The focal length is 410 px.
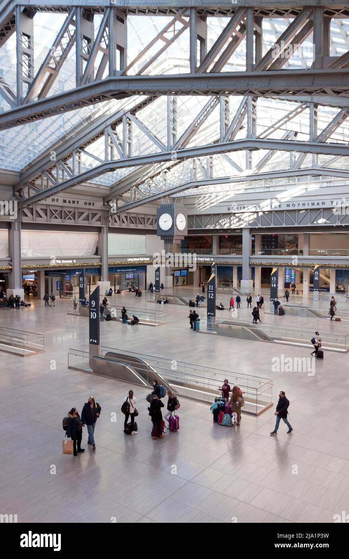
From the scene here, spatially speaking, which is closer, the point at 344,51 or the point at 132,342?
the point at 344,51

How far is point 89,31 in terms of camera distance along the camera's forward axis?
11008mm

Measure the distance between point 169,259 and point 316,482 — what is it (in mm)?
45734

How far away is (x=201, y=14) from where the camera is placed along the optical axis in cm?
919

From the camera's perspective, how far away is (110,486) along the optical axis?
8.21 metres

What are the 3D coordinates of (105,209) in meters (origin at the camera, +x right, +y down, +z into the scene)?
(-7.50, -7.64, 44.41)

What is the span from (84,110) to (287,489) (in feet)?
82.3

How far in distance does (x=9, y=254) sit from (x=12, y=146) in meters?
10.9

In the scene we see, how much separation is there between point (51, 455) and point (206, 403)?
211 inches

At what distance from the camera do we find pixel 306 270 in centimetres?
4709

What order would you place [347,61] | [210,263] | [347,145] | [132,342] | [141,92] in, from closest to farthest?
[347,61] < [141,92] < [347,145] < [132,342] < [210,263]

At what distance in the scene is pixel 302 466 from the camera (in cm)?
911

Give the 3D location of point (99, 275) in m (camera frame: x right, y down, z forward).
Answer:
(-8.42, -0.48, 45.78)

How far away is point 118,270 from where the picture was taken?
48.2m

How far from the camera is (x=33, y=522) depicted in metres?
7.05

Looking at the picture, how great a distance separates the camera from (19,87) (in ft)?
39.5

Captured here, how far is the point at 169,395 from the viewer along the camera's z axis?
11031 millimetres

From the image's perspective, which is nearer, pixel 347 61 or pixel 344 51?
pixel 347 61

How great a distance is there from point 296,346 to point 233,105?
18289 millimetres

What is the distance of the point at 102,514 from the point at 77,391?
7.05 m

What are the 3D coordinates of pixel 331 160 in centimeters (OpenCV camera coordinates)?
(877, -663, 2266)
